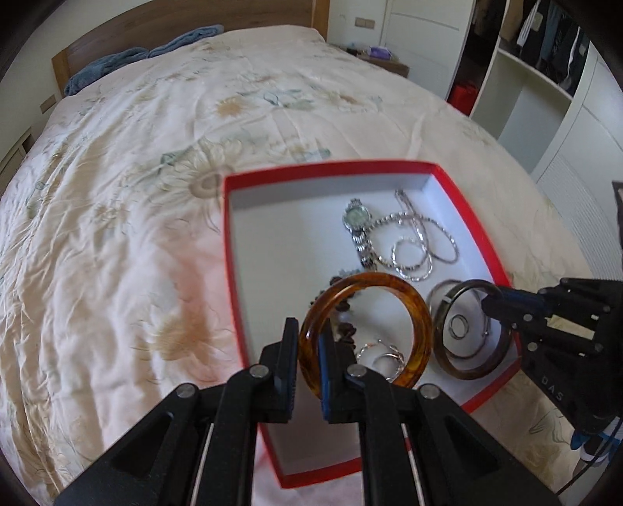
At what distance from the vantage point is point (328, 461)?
0.111 m

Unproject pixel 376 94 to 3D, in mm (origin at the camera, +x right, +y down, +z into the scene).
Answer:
(136, -336, 380)

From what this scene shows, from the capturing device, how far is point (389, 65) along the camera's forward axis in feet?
3.600

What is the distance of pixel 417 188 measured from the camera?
223mm

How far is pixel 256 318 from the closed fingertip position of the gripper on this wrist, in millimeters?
42

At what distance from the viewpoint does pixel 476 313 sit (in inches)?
6.59

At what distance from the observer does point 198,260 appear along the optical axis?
176 mm

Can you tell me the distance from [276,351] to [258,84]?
0.508 m

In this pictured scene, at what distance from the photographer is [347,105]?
1.075 feet

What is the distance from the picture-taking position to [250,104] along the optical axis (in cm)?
32.1

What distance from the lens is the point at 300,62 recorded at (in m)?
0.532

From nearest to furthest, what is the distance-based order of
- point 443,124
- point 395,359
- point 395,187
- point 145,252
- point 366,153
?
point 395,359, point 145,252, point 395,187, point 366,153, point 443,124

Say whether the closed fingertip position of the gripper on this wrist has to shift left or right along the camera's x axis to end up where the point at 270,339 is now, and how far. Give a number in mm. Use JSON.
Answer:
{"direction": "left", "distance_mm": 24}

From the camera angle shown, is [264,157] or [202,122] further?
[202,122]

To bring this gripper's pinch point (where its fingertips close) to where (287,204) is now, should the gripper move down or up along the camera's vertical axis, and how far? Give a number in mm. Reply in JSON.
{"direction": "up", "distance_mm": 84}

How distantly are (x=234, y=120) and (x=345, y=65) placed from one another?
0.523 m

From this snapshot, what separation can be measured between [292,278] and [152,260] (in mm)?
117

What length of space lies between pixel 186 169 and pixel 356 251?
20.0cm

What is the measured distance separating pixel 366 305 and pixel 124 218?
0.247 metres

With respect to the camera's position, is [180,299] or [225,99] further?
[225,99]

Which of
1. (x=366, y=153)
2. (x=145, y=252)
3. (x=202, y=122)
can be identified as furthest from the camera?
(x=202, y=122)

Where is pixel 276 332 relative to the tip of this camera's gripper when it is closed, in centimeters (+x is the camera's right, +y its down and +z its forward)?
(-2.0, 1.1, 2.0)

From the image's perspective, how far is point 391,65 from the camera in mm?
1099

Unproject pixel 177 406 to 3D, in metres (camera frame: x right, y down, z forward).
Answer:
(-0.040, 0.044, 0.056)

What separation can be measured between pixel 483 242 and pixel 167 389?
0.275 m

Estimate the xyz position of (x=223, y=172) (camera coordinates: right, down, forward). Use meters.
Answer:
(-0.087, -0.093, 0.224)
